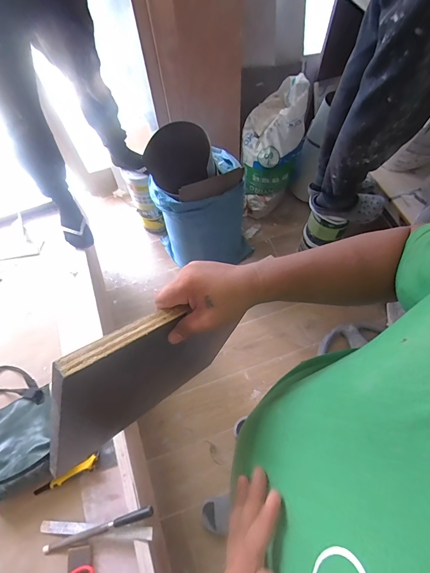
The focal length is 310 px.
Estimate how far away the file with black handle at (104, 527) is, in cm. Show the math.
Opposite edges: (42, 549), (153, 510)
Actual size ≈ 31.8 cm
Size in pixels = √((153 - 42)² + (549 - 510)²) = 118 px
Depth = focal length × actual size / size in pixels = 310 × 31.8 / 118 = 83.5 cm
